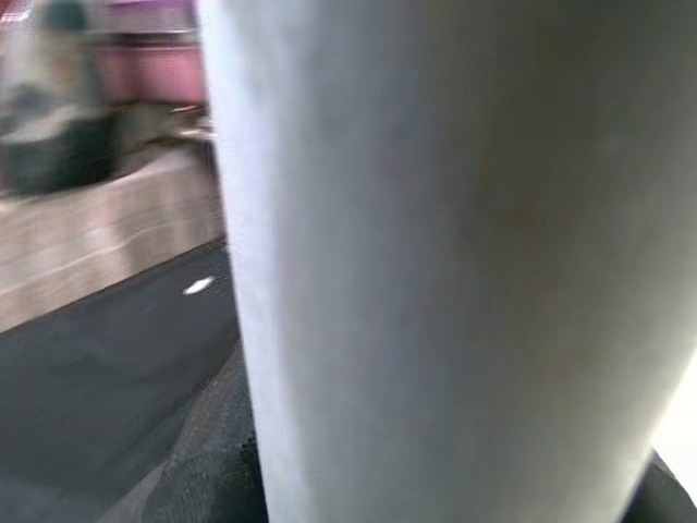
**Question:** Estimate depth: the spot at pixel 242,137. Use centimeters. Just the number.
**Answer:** 4.7

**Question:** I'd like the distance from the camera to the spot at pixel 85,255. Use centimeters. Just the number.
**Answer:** 66.5

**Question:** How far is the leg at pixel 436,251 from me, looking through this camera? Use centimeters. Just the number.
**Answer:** 4.4

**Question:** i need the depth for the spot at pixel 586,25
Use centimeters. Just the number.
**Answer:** 3.5

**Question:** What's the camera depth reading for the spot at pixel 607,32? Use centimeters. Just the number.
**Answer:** 3.5

